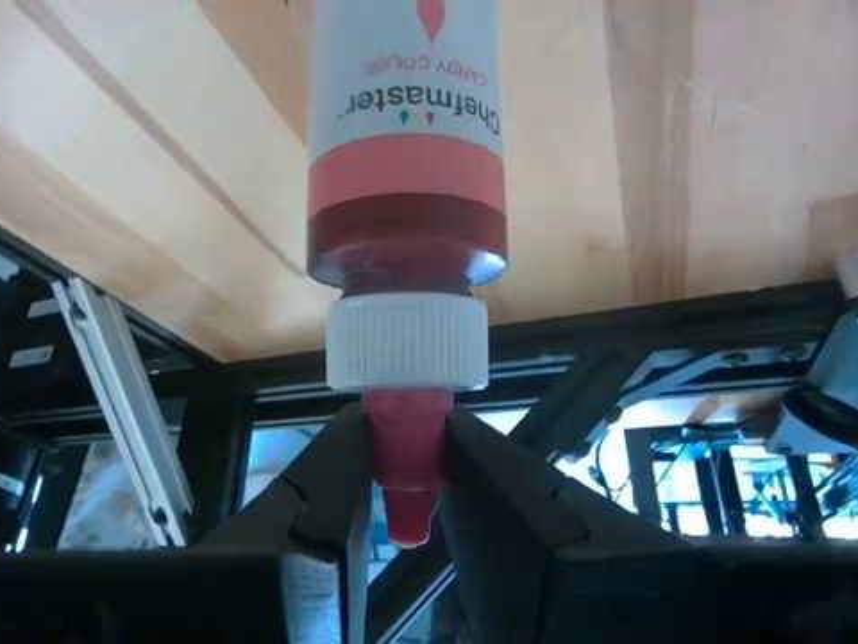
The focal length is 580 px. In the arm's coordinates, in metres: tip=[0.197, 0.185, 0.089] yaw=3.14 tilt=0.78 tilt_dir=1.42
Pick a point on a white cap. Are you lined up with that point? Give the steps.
White cap: pixel (406, 344)
Where the gripper would land if lowered straight down: (442, 56)
Error right in the picture ~ -0.002 m
Error up in the picture ~ 0.024 m, ignoring height (the point only appears below the landing spot because of the viewpoint)
Picture right, in the arm's axes = (cos(yaw), sin(yaw)) = (cos(3.14), sin(3.14)) = (-1.000, 0.002)
Picture up, in the arm's axes = (-sin(yaw), cos(yaw)) = (-0.002, -1.000)
Move = error right * picture right + error up * picture up = -0.002 * (-1.000, 0.002) + 0.024 * (-0.002, -1.000) = (0.002, -0.024) m
Target = tip + move = (0.197, 0.185) + (0.002, -0.024) = (0.199, 0.161) m
Distance to move = sqrt(0.002**2 + (-0.024)**2) = 0.024 m
Lined up (within 0.02 m)? 0.024 >= 0.02, so no
